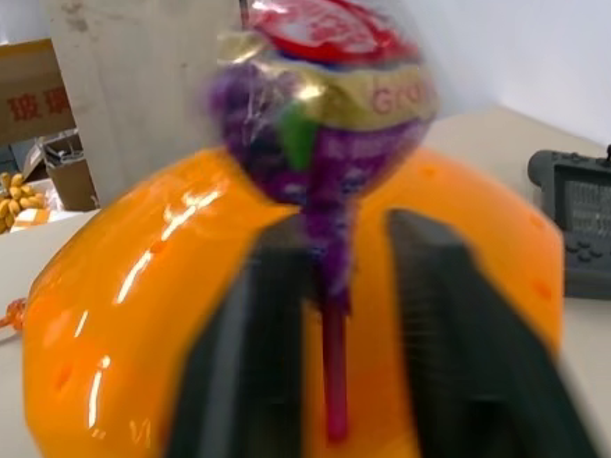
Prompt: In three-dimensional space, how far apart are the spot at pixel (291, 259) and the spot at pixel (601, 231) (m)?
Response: 0.459 metres

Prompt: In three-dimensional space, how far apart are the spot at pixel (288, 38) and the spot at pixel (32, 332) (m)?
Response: 0.100 metres

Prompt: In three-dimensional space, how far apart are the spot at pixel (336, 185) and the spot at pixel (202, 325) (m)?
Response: 0.027 metres

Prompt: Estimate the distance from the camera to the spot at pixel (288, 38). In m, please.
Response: 0.076 metres

